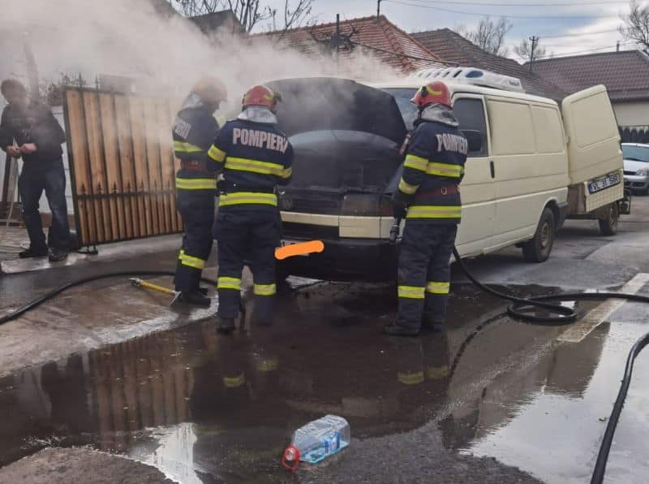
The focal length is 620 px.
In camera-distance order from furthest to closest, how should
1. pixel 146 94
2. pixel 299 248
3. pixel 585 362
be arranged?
pixel 146 94, pixel 299 248, pixel 585 362

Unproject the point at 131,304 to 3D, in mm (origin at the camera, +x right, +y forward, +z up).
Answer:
(-1800, 5750, -577)

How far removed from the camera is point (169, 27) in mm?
6504

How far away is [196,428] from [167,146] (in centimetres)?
593

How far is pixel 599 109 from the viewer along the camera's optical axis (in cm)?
954

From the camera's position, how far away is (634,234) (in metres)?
10.8

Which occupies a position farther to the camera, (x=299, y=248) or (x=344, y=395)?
(x=299, y=248)

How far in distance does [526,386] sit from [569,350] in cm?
91

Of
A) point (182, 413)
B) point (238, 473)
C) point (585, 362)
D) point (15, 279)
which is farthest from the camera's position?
point (15, 279)

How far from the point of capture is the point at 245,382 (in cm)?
400

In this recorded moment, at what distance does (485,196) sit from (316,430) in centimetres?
384

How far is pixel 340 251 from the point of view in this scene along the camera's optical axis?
516 centimetres

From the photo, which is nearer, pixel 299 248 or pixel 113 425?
pixel 113 425

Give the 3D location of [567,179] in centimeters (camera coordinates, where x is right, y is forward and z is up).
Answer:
(332, 844, 86)

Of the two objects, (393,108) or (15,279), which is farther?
(15,279)

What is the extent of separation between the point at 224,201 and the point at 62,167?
349 cm

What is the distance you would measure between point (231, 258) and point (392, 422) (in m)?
2.01

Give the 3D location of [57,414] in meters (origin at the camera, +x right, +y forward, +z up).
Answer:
(-1.52, 3.51, -0.98)

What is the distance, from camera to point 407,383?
4.04 metres

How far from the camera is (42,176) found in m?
7.24

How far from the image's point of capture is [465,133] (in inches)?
223

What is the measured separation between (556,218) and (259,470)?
6.44m

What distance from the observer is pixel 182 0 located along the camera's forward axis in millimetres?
12672
